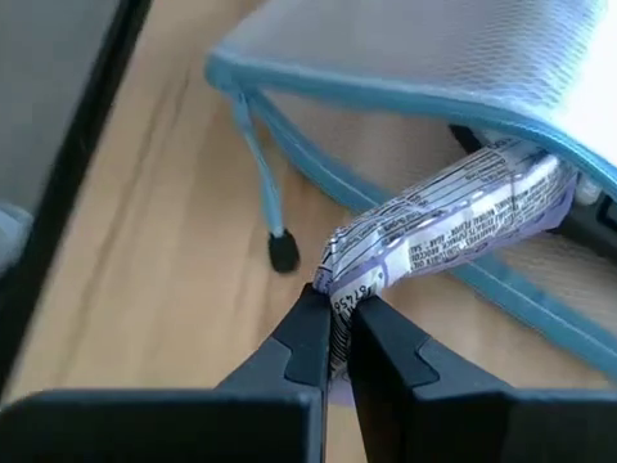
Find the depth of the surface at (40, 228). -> Roughly 0.186 metres
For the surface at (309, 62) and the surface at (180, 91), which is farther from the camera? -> The surface at (180, 91)
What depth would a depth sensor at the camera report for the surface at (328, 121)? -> Roughly 0.203 metres
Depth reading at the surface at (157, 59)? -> Roughly 0.219 metres
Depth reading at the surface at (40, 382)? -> Roughly 0.163 metres
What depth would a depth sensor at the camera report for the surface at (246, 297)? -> Roughly 0.174 metres
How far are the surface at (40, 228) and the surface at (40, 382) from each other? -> Roughly 0.068 metres
